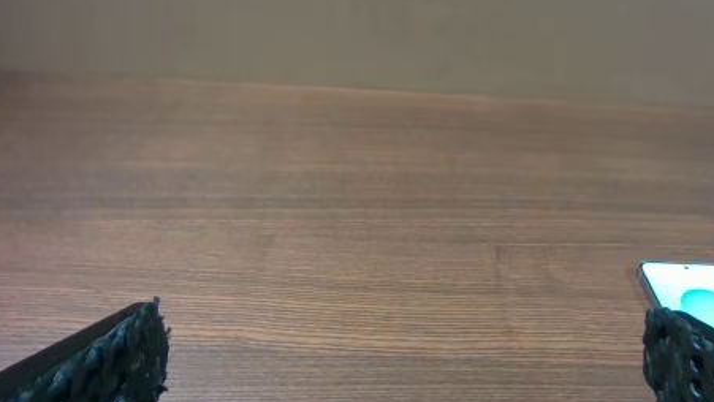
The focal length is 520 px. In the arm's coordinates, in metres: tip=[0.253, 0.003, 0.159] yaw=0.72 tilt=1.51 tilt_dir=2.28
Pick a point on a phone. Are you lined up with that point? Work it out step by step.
Phone: at (702, 290)
Going straight down, the gripper lands: below the image
Error right in the image ≈ 0.208 m
Error up in the image ≈ 0.190 m
Image right, in the arm's axes = (cos(yaw), sin(yaw)) = (cos(0.72), sin(0.72)) = (0.752, 0.659)
Image up, in the arm's axes = (-sin(yaw), cos(yaw)) = (-0.659, 0.752)
Move = error right · image right + error up · image up = 0.208 · (0.752, 0.659) + 0.190 · (-0.659, 0.752) = (0.031, 0.280) m
Goal = tip + move = (0.253, 0.003) + (0.031, 0.280) = (0.284, 0.283) m
Length of the move = √(0.031² + 0.280²) = 0.282 m
Lined up (within 0.02 m)? 0.282 ≥ 0.02, so no
